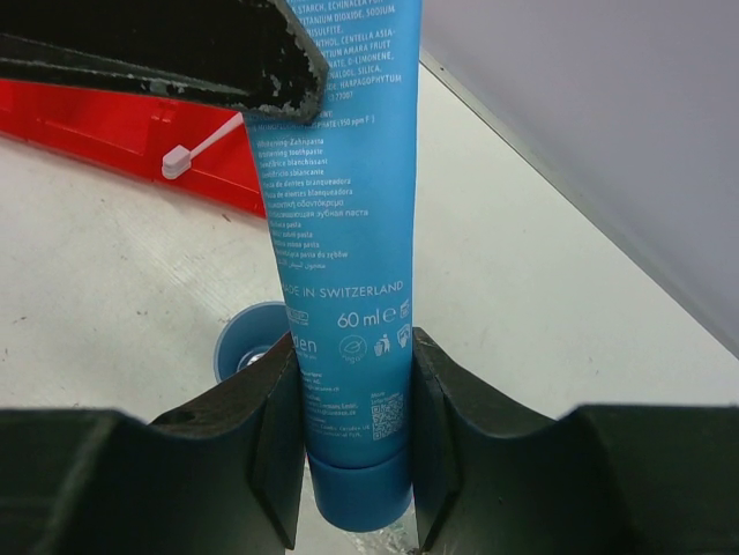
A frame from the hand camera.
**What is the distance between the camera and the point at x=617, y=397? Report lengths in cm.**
55.9 centimetres

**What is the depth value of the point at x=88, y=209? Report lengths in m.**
0.458 metres

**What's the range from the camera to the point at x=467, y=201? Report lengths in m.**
0.584 metres

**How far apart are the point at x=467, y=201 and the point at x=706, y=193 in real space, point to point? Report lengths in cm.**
28.4 centimetres

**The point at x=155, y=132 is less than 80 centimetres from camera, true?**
Yes

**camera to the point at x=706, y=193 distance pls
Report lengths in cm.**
54.2 centimetres

